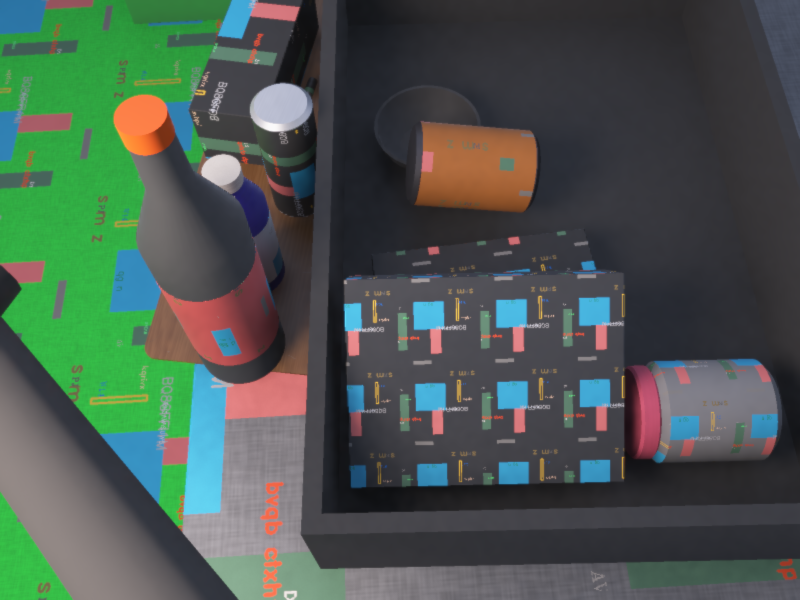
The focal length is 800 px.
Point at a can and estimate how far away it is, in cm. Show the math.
Location: (287, 146)
Edge pixels: (262, 158), (316, 143)
Size in the image = √((316 − 262)² + (158 − 143)²) = 56 px
True size ≈ 5.0 cm
Distance from the camera = focal length × true size ÷ size in the image = 800 × 5.0 ÷ 56 = 71.4 cm
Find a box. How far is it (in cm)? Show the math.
Location: (485, 378)
Edge pixels: (347, 381), (624, 375)
Size in the image = √((624 − 347)² + (381 − 375)²) = 277 px
True size ≈ 20.5 cm
Distance from the camera = focal length × true size ÷ size in the image = 800 × 20.5 ÷ 277 = 59.2 cm
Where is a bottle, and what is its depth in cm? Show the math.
Location: (200, 251)
Edge pixels: (147, 265), (243, 211)
Size in the image = √((243 − 147)² + (265 − 211)²) = 110 px
True size ≈ 7.4 cm
Distance from the camera = focal length × true size ÷ size in the image = 800 × 7.4 ÷ 110 = 53.8 cm
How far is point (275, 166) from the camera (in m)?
0.71
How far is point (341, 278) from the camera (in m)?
0.73
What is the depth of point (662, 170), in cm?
79.6
